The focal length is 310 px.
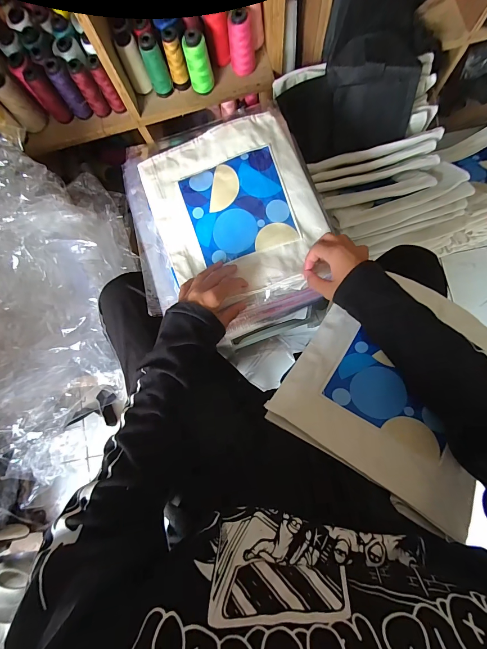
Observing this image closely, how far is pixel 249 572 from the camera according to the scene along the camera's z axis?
0.859 ft

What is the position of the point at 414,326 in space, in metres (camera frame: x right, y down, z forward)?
(0.187, 0.002, 0.344)

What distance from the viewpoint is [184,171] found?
50.5cm

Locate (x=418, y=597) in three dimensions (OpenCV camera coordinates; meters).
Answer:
(0.118, 0.185, 0.212)

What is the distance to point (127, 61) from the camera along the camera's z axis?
65.2 centimetres

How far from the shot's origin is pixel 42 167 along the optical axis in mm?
638

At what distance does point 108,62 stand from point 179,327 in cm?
55.6

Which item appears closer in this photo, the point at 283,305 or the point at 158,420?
the point at 158,420

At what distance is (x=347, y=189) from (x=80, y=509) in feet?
2.490

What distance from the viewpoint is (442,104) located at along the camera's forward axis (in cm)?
99.1

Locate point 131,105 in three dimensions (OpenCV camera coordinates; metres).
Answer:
(-0.241, -0.474, 0.679)

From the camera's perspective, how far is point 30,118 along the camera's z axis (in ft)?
2.314

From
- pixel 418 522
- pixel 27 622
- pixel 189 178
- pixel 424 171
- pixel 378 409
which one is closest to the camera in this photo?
pixel 27 622

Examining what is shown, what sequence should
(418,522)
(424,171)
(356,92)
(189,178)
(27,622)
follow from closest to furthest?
(27,622)
(418,522)
(189,178)
(356,92)
(424,171)

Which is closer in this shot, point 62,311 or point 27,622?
point 27,622

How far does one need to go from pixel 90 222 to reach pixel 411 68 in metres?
0.717

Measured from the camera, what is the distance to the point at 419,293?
0.457m

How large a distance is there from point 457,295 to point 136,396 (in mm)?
1048

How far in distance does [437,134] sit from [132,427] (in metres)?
0.775

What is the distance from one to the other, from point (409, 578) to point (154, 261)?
480 millimetres

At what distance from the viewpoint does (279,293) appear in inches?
18.91

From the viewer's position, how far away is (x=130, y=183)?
0.541 metres

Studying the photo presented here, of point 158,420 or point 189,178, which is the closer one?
point 158,420
